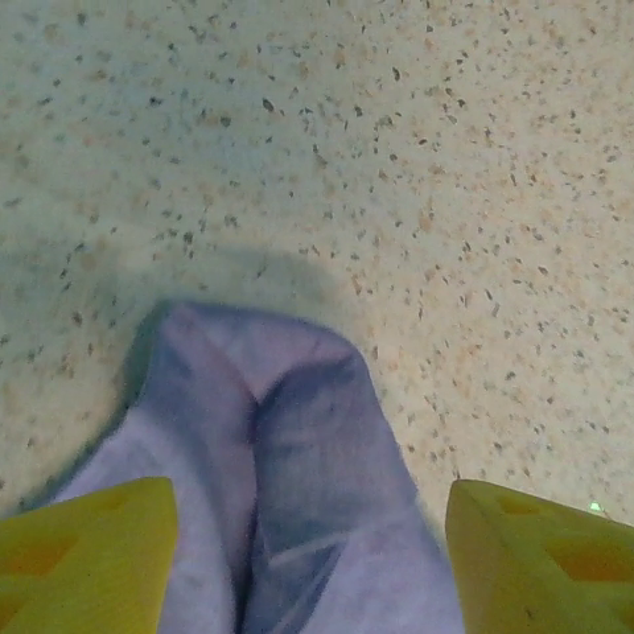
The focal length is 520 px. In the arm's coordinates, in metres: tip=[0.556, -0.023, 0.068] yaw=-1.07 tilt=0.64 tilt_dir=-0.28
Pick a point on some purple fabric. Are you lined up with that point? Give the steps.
Purple fabric: at (308, 540)
Going straight down, the gripper lands at: (225, 438)
Error right in the picture ≈ 0.018 m
Error up in the picture ≈ -0.027 m
Picture right, in the arm's axes = (cos(yaw), sin(yaw)) = (cos(-1.07), sin(-1.07)) = (0.480, -0.877)
Picture up, in the arm's axes = (-sin(yaw), cos(yaw)) = (0.877, 0.480)
Move = error right × picture right + error up × picture up = 0.018 × (0.480, -0.877) + (-0.027) × (0.877, 0.480) = (-0.015, -0.029) m
Goal = tip + move = (0.556, -0.023) + (-0.015, -0.029) = (0.541, -0.052) m
Length of the move = √((-0.015)² + (-0.029)²) = 0.033 m
Lined up (within 0.02 m)? 0.033 ≥ 0.02, so no
